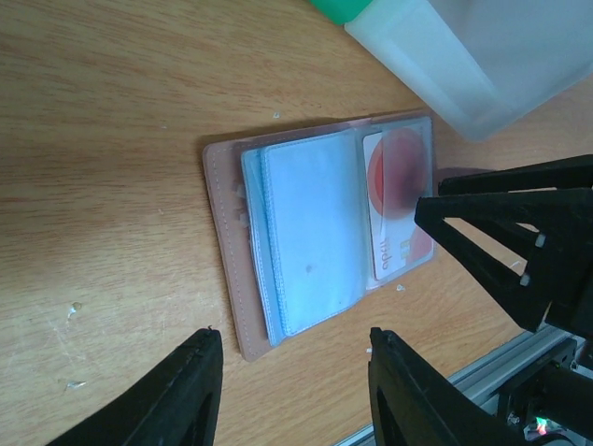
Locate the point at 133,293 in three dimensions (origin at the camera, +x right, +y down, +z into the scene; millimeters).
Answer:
(-64, 28, 143)

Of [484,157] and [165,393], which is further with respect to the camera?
[484,157]

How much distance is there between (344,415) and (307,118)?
0.187 meters

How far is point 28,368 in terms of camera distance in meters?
0.126

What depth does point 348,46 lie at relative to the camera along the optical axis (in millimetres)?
186

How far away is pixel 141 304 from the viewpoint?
0.478ft

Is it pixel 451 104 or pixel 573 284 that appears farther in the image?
pixel 451 104

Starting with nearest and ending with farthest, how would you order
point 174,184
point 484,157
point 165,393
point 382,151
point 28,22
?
1. point 165,393
2. point 28,22
3. point 174,184
4. point 382,151
5. point 484,157

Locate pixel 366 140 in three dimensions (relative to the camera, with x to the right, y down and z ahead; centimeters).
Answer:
(3.7, -4.4, 19.4)

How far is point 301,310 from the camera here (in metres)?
0.182

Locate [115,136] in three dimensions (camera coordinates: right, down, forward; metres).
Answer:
(-0.065, -0.031, 0.130)

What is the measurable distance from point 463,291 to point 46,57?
30.9cm

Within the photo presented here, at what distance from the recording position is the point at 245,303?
172mm

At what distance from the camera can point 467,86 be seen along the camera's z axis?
0.186m

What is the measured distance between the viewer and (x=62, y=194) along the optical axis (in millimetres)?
123

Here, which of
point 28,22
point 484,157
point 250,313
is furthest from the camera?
point 484,157

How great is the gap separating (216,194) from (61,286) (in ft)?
0.218

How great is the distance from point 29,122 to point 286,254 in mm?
109

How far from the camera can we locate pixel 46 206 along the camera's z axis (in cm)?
12.1

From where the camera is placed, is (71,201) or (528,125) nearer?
(71,201)

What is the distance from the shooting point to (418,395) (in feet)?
0.214

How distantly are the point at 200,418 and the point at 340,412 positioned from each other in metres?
0.175

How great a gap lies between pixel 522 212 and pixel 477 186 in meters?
0.053
